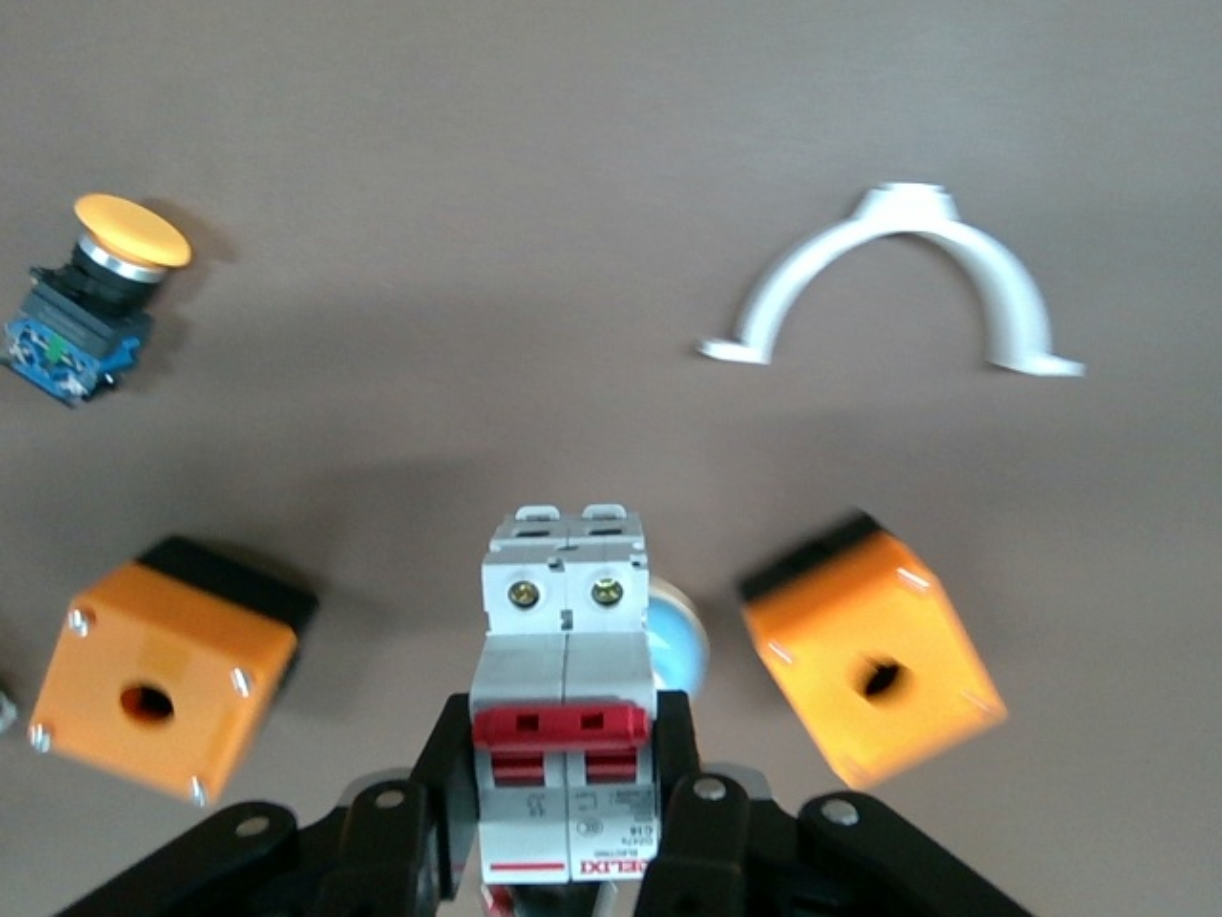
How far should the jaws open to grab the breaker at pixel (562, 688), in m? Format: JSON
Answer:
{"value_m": 0.035}
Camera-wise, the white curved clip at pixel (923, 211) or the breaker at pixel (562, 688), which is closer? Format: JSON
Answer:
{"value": "breaker"}
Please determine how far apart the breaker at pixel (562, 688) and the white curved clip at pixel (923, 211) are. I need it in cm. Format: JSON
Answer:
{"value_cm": 24.5}
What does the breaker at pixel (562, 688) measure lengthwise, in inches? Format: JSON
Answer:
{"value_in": 3.2}
